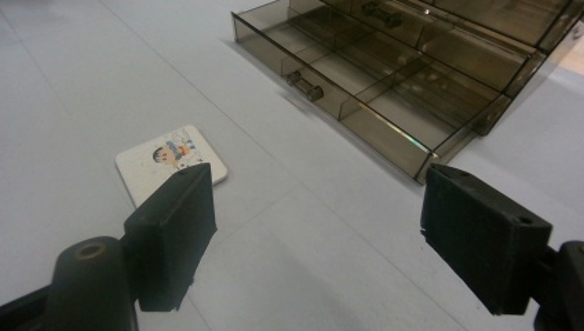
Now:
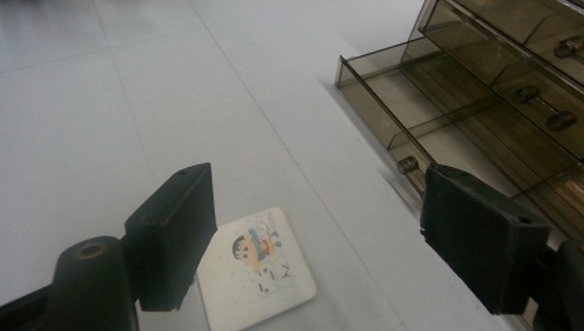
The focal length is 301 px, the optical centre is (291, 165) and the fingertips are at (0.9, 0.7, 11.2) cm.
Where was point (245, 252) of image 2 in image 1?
[164, 157]
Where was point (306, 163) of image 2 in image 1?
[214, 95]
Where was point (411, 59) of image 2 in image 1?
[299, 15]
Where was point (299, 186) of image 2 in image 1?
[209, 111]
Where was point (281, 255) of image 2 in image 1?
[195, 154]
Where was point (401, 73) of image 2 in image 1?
[291, 27]
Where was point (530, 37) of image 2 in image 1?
out of view
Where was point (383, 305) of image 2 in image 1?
[285, 174]
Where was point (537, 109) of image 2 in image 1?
[378, 17]
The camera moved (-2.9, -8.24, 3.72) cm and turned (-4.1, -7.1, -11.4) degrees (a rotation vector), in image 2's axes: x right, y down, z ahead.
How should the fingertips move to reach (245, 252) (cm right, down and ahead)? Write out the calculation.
In image 1: (164, 157)
Lens distortion: small
Without the rotation = (164, 157) rotated by (4.1, 7.1, 11.4) degrees = (211, 116)
Shift in y = 116 - 252 = -136 px
Pixels from centre = 116 - 165 = -49 px
Depth = (focal length * move down - pixels from centre * move ahead) / shift = (301 * (-8.24) - (-49) * 3.72) / (-136) = (-2480.24 - (-182.28)) / (-136) = -2297.96 / (-136) = 16.9 cm
Right of the camera = (x - centre x) * depth / focal length = (245 - 291) * 16.9 / 301 = -2.6 cm
Down from the camera = (y - centre y) * depth / focal length = (252 - 165) * 16.9 / 301 = 4.9 cm
Offset = (right, down, depth) - fingertips = (-2.6, 4.9, 16.9) - (0.9, 0.7, 11.2) = (-3.5, 4.2, 5.7) cm
Would the fingertips close on that exact spot? no
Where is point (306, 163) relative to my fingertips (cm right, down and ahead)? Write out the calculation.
In image 1: (214, 95)
Lens distortion: small
Without the rotation = (214, 95) rotated by (4.1, 7.1, 11.4) degrees = (269, 63)
Shift in y = 63 - 163 = -100 px
Pixels from centre = 63 - 165 = -102 px
Depth = (focal length * move down - pixels from centre * move ahead) / shift = (301 * (-8.24) - (-102) * 3.72) / (-100) = (-2480.24 - (-379.44)) / (-100) = -2100.8 / (-100) = 21.0 cm
Right of the camera = (x - centre x) * depth / focal length = (306 - 291) * 21.0 / 301 = 1.0 cm
Down from the camera = (y - centre y) * depth / focal length = (163 - 165) * 21.0 / 301 = -0.1 cm
Offset = (right, down, depth) - fingertips = (1.0, -0.1, 21.0) - (0.9, 0.7, 11.2) = (0.1, -0.8, 9.8) cm
Would the fingertips close on that exact spot? no
